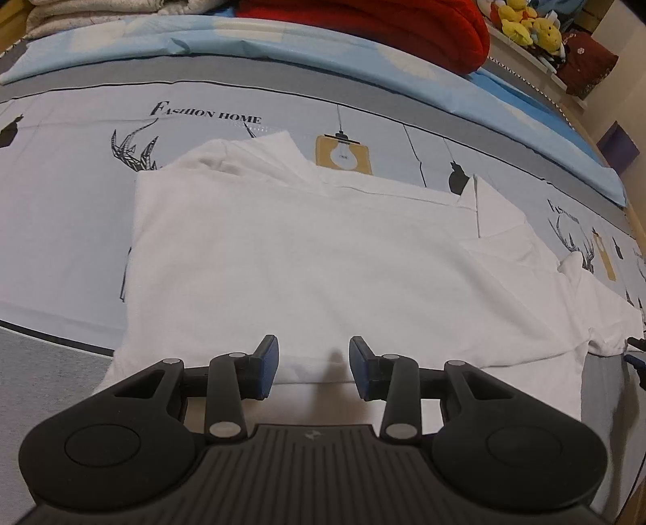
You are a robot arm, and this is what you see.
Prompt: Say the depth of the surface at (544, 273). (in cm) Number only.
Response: 31.5

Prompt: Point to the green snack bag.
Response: not in this picture

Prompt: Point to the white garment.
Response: (307, 263)

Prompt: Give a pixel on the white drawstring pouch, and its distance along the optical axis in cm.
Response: not in view

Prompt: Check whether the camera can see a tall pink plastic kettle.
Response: no

